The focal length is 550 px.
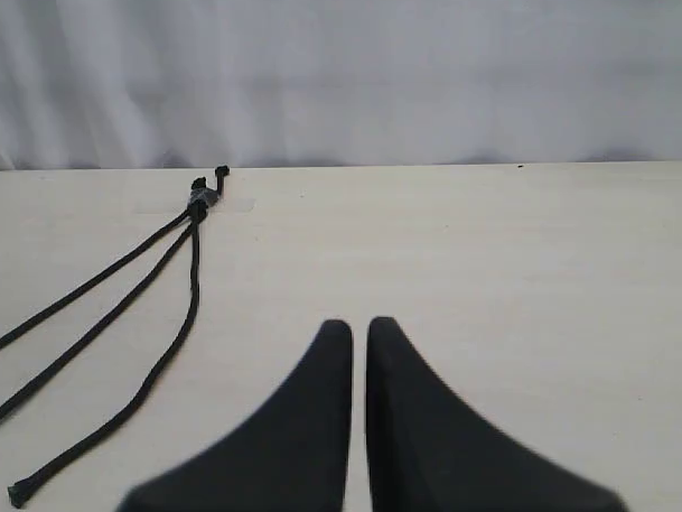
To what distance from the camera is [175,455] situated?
35.3 cm

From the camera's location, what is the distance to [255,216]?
623 mm

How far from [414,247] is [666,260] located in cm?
22.6

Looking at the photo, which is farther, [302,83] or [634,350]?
[302,83]

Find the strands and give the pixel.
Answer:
[194, 279]

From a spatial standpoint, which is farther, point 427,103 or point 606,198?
point 427,103

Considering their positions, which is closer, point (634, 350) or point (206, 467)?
point (206, 467)

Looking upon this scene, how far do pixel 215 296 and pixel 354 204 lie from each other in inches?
8.33

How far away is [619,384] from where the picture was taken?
15.03 inches

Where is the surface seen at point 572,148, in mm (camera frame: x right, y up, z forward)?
(292, 136, 695)

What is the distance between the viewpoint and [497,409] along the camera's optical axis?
36.9 cm

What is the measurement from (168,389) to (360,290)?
0.581 ft

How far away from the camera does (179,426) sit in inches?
14.68

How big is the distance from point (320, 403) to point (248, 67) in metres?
0.658

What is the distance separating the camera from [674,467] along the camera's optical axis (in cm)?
32.6

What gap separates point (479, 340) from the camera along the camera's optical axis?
1.400 ft

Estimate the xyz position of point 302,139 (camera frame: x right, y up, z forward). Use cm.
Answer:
(-5.1, 15.5, 72.6)

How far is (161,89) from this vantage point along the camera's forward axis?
70.4 centimetres
